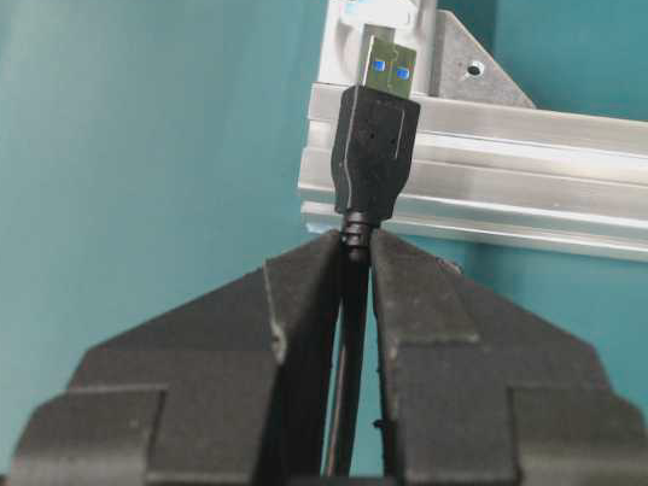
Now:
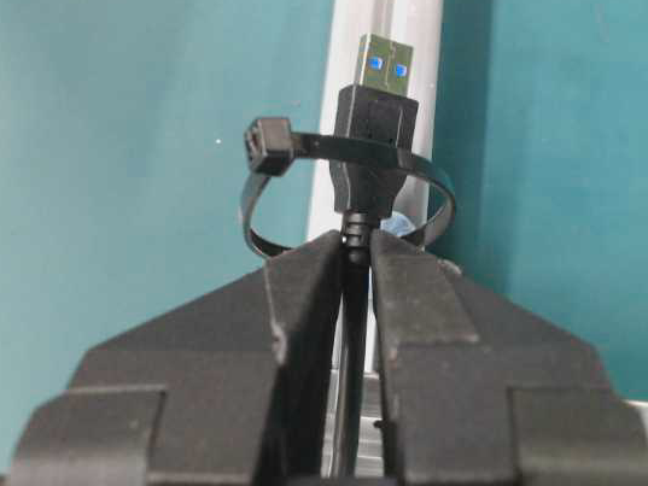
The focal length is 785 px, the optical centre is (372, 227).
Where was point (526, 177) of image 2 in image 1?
out of view
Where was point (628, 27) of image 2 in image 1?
out of view
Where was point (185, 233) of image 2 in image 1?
[228, 12]
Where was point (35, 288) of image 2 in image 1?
[98, 54]
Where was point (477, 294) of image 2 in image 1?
on the gripper
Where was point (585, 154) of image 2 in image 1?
out of view
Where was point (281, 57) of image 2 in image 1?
out of view
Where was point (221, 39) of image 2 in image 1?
out of view
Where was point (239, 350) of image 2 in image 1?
on the gripper
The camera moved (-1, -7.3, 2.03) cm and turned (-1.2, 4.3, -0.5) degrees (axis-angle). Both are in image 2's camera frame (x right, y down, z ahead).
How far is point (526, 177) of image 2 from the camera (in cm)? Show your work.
In image 1: out of view, so can't triangulate
Depth by eye ≈ 23.3 cm
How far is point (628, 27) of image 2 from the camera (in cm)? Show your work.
In image 1: out of view, so can't triangulate
Depth by eye ≈ 25.4 cm
